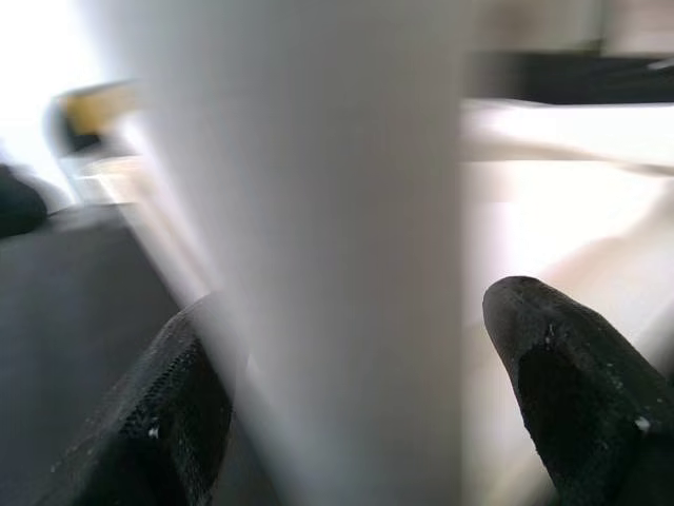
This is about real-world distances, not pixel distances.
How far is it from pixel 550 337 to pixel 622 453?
0.020 meters

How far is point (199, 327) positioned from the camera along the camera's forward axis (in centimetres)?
7.8

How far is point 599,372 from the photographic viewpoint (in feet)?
0.202

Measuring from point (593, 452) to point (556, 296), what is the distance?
2.8 centimetres

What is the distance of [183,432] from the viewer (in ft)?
0.219

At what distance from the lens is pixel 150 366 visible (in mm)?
68

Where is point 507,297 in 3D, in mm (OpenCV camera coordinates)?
(35, 10, 88)

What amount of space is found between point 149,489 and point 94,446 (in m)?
0.011

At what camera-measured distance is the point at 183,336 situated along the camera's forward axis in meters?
0.074

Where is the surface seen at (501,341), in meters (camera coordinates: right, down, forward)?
(0.035, 0.020, 0.090)

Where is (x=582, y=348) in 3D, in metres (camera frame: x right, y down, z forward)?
(0.038, 0.015, 0.065)

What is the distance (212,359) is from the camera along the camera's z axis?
7.7 centimetres

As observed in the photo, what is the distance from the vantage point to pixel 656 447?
5.3 cm

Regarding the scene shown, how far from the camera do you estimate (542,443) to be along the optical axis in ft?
0.250

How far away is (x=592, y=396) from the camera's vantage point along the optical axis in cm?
6.3
